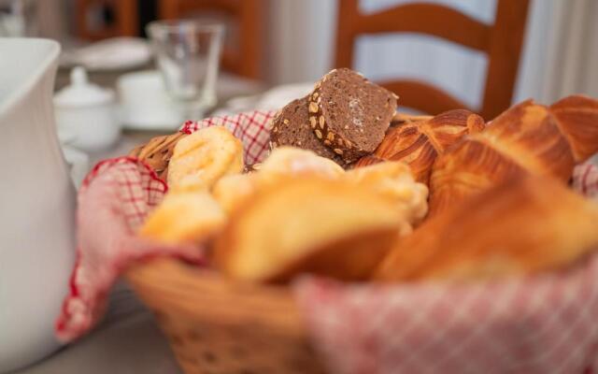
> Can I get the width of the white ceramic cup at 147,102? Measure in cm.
7.8 cm.
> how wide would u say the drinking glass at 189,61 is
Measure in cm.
6.8 cm.
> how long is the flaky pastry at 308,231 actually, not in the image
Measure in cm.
10.6 cm.
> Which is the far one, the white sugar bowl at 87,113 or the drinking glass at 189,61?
The drinking glass.
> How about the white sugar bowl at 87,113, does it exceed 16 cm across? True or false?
False.
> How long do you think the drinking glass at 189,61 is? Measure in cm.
10.8 cm.
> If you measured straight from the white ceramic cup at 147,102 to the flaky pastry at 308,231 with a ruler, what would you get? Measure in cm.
46.9 cm.
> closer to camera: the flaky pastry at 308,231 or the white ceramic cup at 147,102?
The flaky pastry.
